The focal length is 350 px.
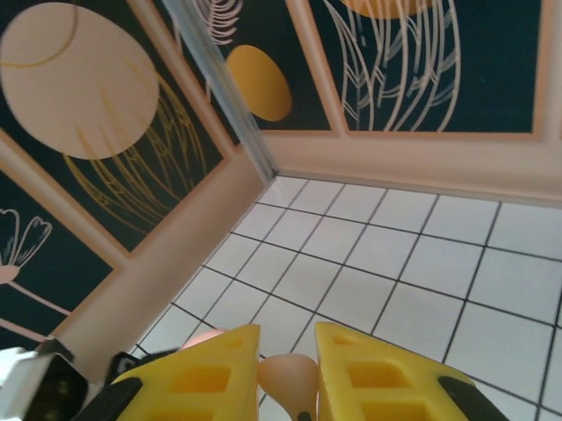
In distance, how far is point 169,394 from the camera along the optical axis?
60 millimetres

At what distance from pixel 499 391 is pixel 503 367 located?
3.0 cm

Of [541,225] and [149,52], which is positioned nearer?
[541,225]

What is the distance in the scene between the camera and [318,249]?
66.2 centimetres

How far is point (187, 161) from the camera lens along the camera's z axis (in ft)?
2.536

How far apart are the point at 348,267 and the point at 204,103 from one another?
48.1 centimetres

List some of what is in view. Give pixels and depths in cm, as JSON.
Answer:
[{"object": "pale pink earbud", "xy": [287, 379], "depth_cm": 9.0}]

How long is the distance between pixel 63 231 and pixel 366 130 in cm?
58.9

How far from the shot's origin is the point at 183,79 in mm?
733

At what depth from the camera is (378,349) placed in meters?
0.073

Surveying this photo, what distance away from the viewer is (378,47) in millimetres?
540

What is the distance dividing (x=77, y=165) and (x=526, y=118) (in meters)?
0.724

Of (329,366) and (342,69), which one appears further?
(342,69)

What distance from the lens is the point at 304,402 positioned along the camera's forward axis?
0.290ft

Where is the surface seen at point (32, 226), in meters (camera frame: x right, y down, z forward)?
(-0.416, 0.021, 0.574)

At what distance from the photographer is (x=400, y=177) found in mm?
706

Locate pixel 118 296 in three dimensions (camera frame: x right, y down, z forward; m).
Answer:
(-0.330, 0.168, 0.700)

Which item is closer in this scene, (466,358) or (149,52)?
(466,358)
